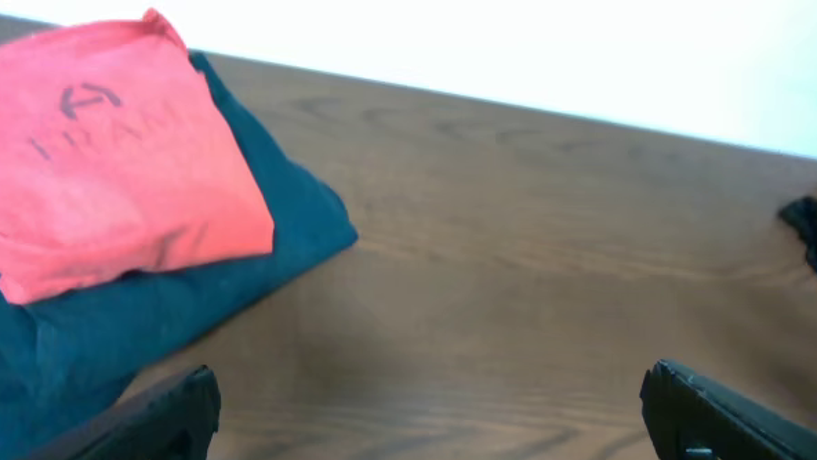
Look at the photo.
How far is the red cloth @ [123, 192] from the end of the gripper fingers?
Something like 0.290 metres.
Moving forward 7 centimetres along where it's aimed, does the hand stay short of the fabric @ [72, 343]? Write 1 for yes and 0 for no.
1
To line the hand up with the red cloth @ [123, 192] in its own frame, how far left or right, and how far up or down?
Move 0.204 metres to the left and 0.036 metres down.
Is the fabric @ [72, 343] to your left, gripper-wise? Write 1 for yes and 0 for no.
1
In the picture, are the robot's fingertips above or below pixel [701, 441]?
In the picture, the robot's fingertips are above pixel [701, 441].
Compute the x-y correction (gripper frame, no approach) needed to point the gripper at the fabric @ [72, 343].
In gripper coordinates, pointing the fingers straight at the fabric @ [72, 343] calls for a shift of 0.223 metres to the left and 0.113 metres down.
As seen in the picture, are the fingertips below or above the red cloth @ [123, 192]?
In the picture, the fingertips are below the red cloth @ [123, 192].
